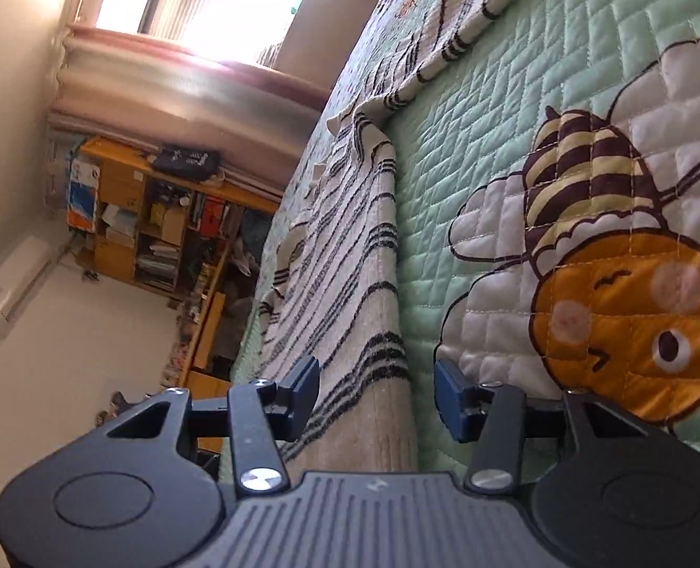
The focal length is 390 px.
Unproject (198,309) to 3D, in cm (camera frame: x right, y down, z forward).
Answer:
(-95.9, 16.2, 234.2)

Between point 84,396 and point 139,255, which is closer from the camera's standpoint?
point 84,396

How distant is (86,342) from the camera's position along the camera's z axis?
2.113m

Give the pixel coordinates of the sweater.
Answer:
[346, 256]

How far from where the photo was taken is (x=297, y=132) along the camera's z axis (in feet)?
7.366

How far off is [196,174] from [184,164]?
0.106 m

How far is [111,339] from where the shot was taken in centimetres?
222.1

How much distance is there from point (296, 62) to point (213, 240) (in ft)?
4.107

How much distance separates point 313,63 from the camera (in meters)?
2.078

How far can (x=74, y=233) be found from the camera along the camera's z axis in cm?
254.2

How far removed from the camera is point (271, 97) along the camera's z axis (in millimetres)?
2145

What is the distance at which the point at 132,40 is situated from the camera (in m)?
1.854

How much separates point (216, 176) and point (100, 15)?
1624 millimetres

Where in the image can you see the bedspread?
[635,298]

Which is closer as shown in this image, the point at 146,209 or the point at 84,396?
the point at 84,396

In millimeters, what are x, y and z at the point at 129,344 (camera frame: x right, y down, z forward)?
(-1457, 403, 2267)

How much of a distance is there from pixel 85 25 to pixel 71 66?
319 millimetres

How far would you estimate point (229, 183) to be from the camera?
2334mm

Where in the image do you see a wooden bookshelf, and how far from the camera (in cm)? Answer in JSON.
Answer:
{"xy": [152, 224], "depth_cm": 243.7}
